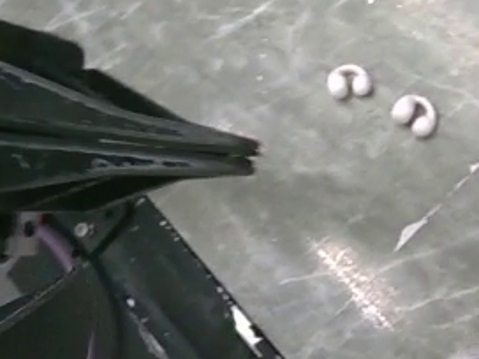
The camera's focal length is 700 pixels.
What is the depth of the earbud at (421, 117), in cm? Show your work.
True size ≈ 2.9 cm
Edges: (399, 100), (436, 130)
Size in pixels = √((436 − 399)² + (130 − 100)²) = 48 px
Depth = focal length × true size ÷ size in pixels = 700 × 2.9 ÷ 48 = 42.3 cm
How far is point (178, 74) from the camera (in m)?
0.498
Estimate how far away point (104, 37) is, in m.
0.524
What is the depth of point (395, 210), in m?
0.432
